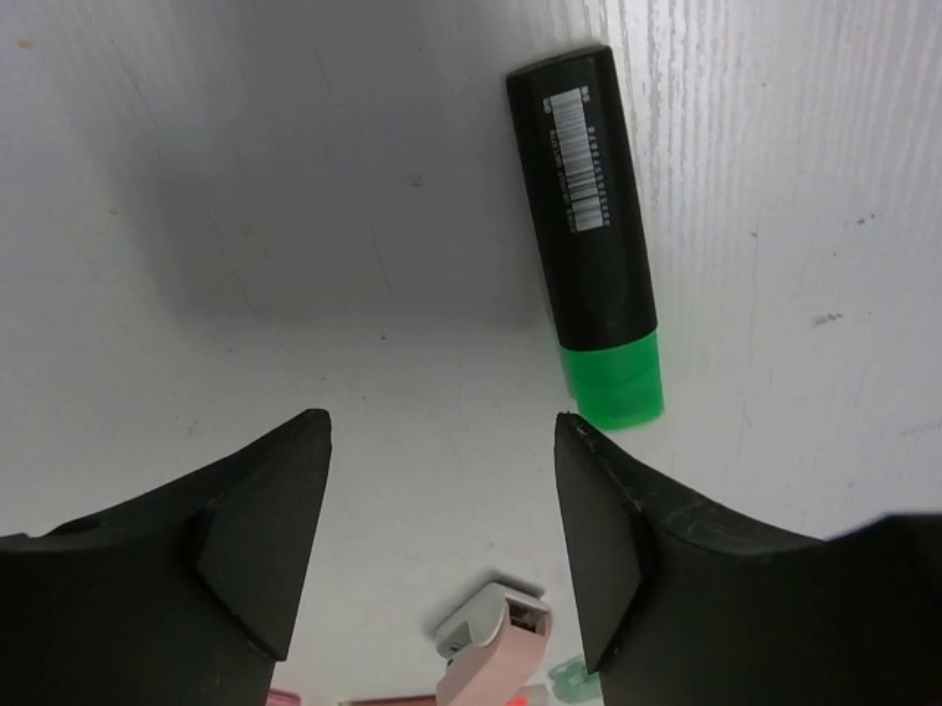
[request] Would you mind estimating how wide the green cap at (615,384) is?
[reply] 1.0 in
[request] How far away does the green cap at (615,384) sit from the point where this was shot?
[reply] 6.5 in
